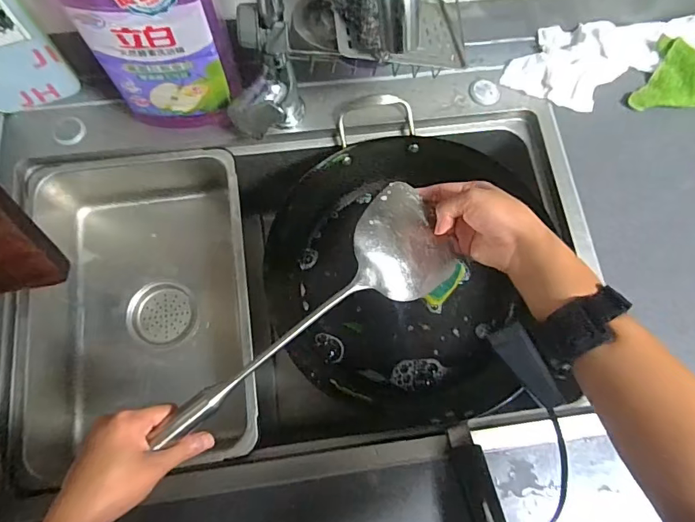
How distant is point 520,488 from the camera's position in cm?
45.7

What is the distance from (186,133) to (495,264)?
391 millimetres

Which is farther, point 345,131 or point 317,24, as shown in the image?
point 345,131

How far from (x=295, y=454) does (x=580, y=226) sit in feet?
1.352

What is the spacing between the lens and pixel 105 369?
56.6 cm

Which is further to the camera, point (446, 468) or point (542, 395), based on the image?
point (446, 468)

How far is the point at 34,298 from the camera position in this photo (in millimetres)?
516

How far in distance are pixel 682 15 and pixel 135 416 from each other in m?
0.782

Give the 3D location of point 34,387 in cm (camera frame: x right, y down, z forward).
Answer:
(-33.5, 13.5, 49.2)

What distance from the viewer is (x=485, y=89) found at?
23.20 inches

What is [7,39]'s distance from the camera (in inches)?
18.62

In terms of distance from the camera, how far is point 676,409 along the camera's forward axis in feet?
0.920

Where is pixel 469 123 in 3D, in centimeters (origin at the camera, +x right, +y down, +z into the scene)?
(15.6, -17.7, 59.1)

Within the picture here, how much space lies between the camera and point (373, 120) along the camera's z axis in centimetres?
57.6

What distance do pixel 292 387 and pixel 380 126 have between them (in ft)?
1.231

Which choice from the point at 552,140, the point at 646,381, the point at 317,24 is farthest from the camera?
the point at 552,140

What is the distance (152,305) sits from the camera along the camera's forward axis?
0.609 metres

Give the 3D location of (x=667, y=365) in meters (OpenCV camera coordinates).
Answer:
(0.204, 0.067, 0.294)

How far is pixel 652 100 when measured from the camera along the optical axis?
1.912 feet

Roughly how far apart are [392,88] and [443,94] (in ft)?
0.212

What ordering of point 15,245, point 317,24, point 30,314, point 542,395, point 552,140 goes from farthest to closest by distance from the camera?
point 552,140 → point 30,314 → point 317,24 → point 15,245 → point 542,395

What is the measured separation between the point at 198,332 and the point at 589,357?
455 mm
